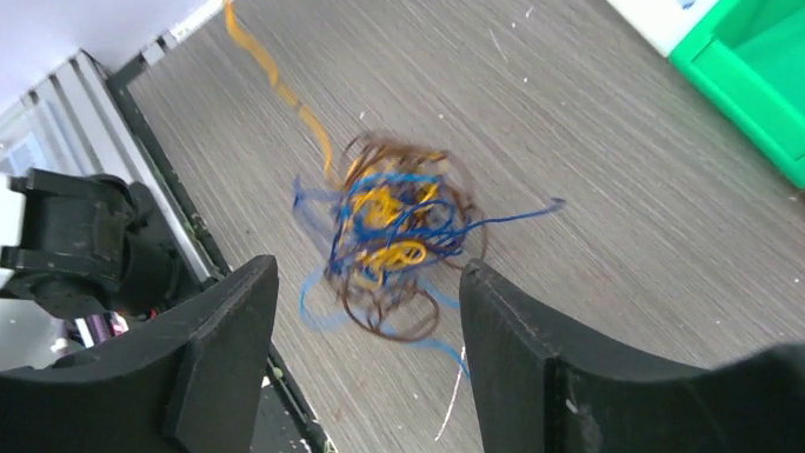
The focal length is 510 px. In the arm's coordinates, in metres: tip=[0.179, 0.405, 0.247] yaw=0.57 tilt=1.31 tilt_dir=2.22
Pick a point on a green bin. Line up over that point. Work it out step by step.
Green bin: at (778, 53)
Going straight down, the gripper lands at: (462, 363)
Error right in the picture ≈ 0.241 m
Error up in the picture ≈ 0.202 m
Picture right, in the arm's axes = (cos(yaw), sin(yaw)) = (cos(0.57), sin(0.57)) = (0.842, 0.540)
Picture up, in the arm's axes = (-sin(yaw), cos(yaw)) = (-0.540, 0.842)
Move = error right · picture right + error up · picture up = 0.241 · (0.842, 0.540) + 0.202 · (-0.540, 0.842) = (0.094, 0.300) m
Target = tip + move = (0.179, 0.405) + (0.094, 0.300) = (0.273, 0.705) m
Length of the move = √(0.094² + 0.300²) = 0.314 m
Lined up before the move (within 0.02 m)? 0.314 ≥ 0.02, so no
